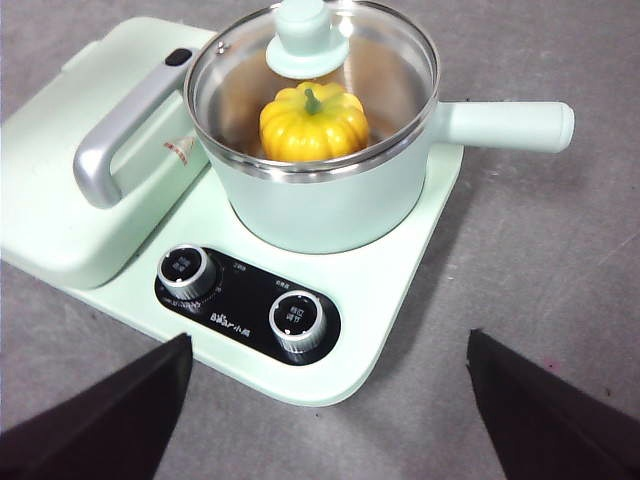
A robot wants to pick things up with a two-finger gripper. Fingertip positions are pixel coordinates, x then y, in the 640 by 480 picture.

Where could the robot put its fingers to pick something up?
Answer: [[160, 248], [223, 311]]

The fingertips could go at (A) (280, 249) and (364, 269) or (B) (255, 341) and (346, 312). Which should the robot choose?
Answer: B

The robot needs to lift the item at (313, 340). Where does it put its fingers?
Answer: [[254, 316], [346, 337]]

